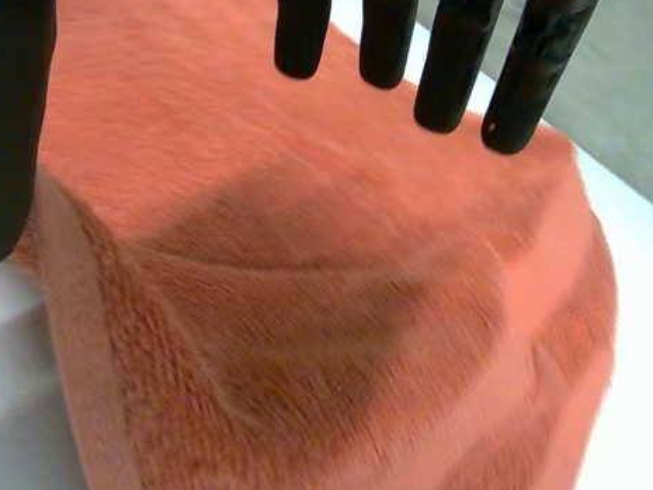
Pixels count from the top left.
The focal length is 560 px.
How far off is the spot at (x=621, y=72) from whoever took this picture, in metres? 0.58 metres
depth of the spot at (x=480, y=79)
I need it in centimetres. 61 centimetres
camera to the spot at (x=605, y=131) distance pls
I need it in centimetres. 60 centimetres
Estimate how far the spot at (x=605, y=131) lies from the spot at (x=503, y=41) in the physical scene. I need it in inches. 6 inches
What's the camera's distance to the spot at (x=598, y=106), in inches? 24 inches
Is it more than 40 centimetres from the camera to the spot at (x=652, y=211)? Yep
